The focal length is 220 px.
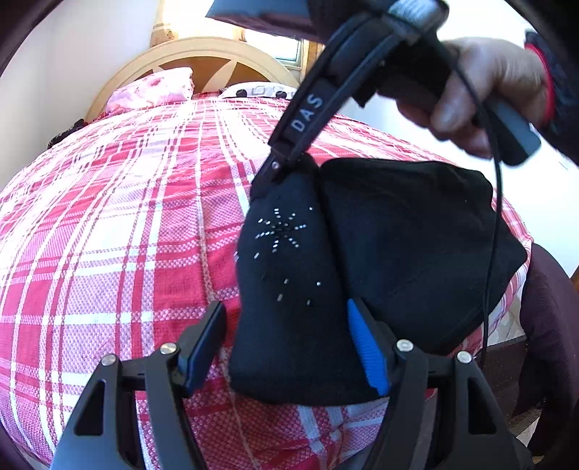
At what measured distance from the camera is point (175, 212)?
0.170m

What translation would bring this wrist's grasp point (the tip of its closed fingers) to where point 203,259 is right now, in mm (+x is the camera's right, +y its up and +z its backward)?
(-51, 27, -7)

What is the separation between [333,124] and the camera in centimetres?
64.2

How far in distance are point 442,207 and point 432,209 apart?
0.46 inches

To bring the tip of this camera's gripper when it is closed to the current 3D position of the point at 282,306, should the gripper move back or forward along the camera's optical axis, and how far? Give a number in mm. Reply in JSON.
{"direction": "back", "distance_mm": 32}

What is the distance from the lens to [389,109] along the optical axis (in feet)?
5.103

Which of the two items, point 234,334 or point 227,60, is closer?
point 234,334

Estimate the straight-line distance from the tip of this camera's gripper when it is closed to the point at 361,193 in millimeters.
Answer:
87

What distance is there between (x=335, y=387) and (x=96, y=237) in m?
0.195

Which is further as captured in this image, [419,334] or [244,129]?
[244,129]

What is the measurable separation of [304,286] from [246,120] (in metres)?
0.519

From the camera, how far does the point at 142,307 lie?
0.104 meters

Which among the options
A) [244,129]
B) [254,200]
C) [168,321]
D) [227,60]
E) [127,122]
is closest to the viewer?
[168,321]

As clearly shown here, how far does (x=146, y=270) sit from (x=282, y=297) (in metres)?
0.091

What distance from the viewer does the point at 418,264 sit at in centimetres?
10.7

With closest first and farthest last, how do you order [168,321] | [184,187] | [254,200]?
[168,321]
[254,200]
[184,187]

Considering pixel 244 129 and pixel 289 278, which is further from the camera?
pixel 244 129

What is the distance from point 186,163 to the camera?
9.82 inches

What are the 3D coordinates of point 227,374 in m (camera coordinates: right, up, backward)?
(-0.026, -0.061, -0.090)

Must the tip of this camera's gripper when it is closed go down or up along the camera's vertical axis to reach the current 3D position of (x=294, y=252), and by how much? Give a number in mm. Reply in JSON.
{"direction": "up", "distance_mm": 32}

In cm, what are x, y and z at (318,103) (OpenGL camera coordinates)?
(1.6, 6.2, -8.0)

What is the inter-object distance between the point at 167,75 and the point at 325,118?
1.423 meters

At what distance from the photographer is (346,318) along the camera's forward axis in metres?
0.100

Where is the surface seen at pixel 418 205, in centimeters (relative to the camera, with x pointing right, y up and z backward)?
(9.1, 2.8, -12.7)

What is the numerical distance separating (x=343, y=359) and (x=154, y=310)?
10.1 centimetres

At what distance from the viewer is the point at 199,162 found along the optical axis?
9.81 inches

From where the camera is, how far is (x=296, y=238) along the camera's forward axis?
119mm
